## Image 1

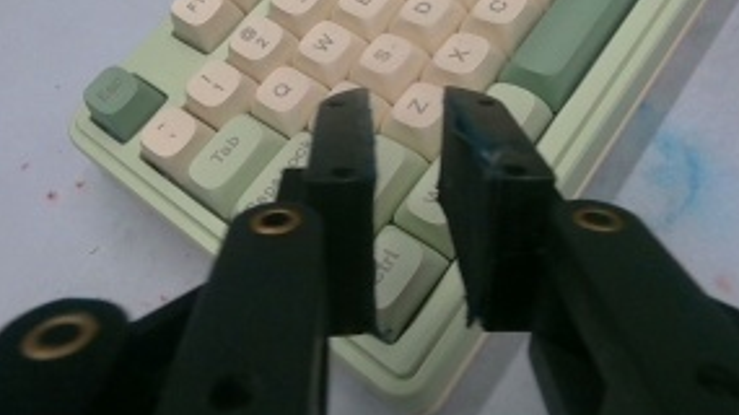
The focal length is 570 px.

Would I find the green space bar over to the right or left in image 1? Right
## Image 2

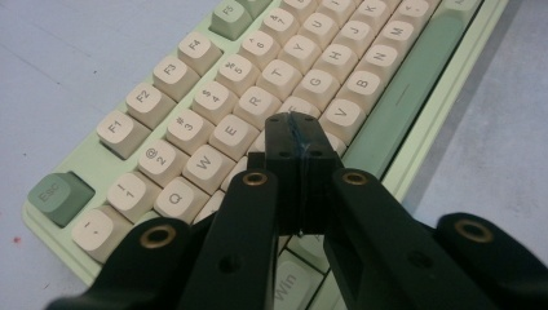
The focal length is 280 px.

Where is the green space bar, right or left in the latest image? Right
